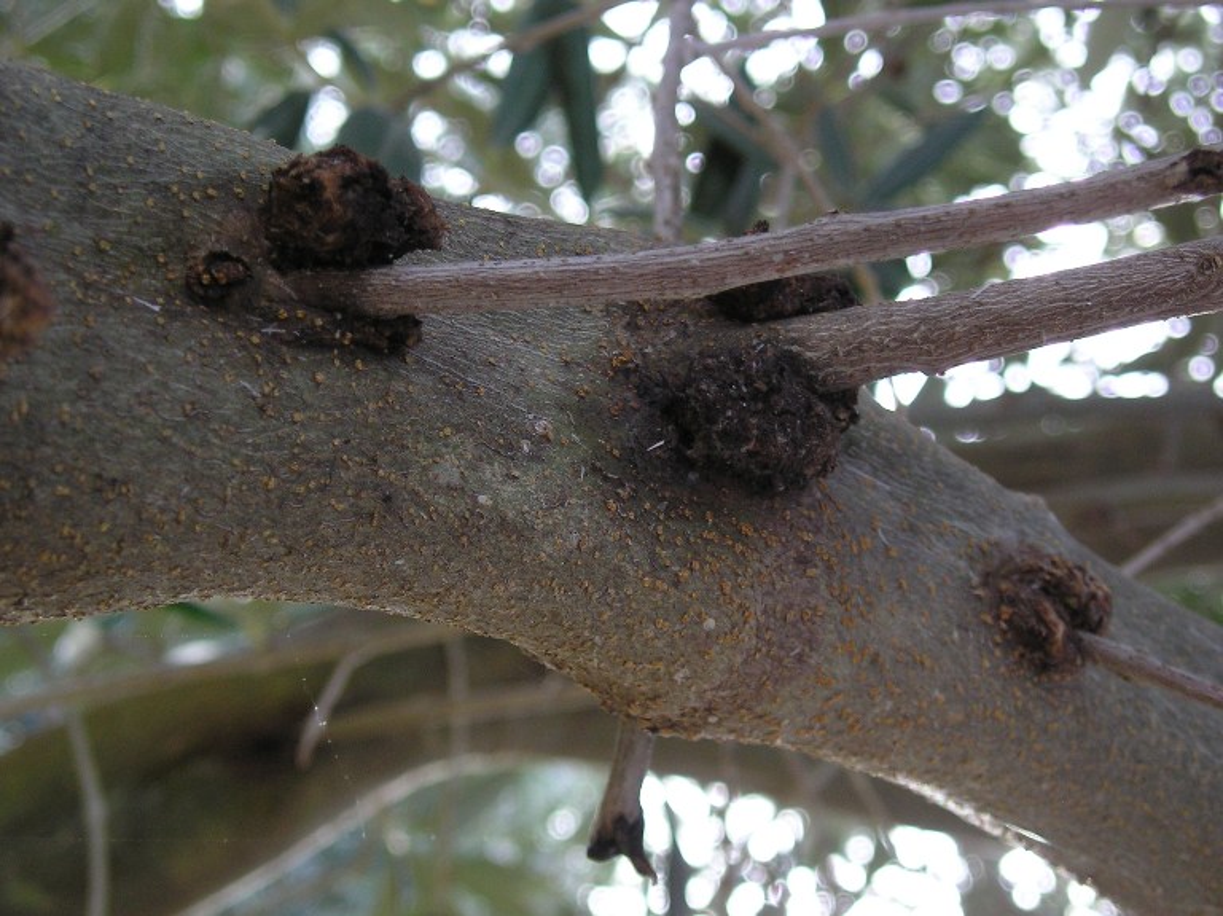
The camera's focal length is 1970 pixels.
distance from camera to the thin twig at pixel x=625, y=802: 31.9 centimeters
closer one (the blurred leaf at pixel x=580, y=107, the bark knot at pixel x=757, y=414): The bark knot
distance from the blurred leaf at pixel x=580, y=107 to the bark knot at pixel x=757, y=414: 26.6 centimeters
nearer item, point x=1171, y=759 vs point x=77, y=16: Point x=1171, y=759
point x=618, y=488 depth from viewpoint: 28.3 centimeters
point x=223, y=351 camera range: 25.9 centimeters
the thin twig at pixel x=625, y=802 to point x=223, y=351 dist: 10.6 centimeters
